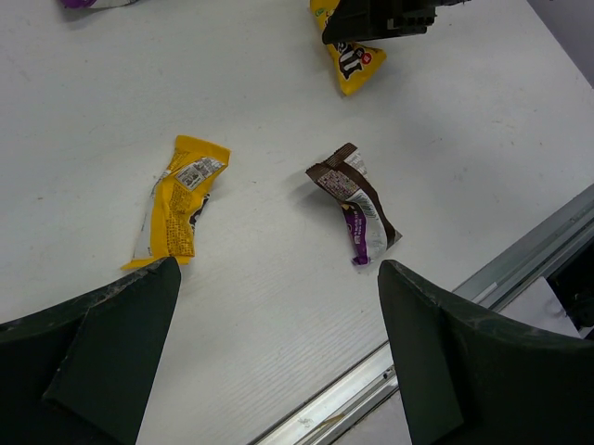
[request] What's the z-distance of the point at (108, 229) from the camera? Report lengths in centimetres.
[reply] 31.6 centimetres
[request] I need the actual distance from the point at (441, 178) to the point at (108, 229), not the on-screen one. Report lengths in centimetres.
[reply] 36.5 centimetres
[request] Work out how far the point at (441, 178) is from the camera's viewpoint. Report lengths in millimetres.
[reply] 435 millimetres
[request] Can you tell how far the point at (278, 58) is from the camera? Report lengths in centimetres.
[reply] 42.1 centimetres
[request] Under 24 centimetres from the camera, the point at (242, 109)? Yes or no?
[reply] No
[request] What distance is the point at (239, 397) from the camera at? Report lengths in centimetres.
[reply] 30.6 centimetres
